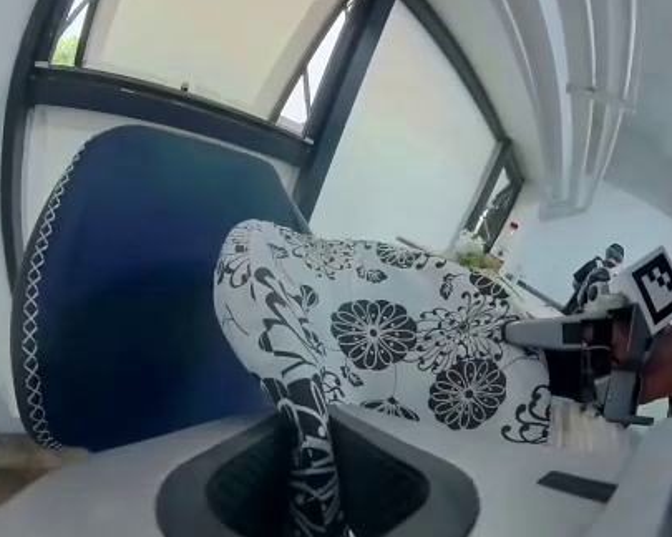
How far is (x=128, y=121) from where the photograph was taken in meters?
0.472

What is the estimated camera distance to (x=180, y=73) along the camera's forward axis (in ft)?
2.169

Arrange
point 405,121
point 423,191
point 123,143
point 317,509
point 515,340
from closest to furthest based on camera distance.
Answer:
point 317,509 → point 123,143 → point 515,340 → point 405,121 → point 423,191

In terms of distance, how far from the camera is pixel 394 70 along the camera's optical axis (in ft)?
3.104

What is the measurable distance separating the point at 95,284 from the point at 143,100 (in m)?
0.634

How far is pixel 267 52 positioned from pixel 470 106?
127.5 centimetres

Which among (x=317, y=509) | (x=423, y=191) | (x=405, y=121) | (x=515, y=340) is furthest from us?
(x=423, y=191)

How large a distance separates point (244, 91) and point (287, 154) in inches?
14.40

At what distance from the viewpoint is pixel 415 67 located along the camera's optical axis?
1.002 metres

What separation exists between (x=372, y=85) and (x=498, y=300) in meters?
1.037

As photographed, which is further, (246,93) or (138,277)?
(246,93)

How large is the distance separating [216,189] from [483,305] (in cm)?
30.7

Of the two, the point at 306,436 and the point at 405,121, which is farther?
the point at 405,121

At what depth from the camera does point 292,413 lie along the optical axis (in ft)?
0.291

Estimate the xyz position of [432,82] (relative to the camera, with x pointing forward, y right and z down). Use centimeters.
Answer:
(110.3, 50.7, -94.5)

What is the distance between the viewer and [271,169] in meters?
0.358

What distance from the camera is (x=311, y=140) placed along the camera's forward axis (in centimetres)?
81.6

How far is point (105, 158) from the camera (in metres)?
0.144

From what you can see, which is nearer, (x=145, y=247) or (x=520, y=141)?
(x=145, y=247)

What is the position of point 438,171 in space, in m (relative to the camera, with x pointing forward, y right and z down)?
(1.485, 0.642, -0.601)

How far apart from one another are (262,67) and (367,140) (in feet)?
1.711

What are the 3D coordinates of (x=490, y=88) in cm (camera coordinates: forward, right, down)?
(125.6, 95.7, -109.0)

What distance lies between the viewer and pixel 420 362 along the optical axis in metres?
0.209
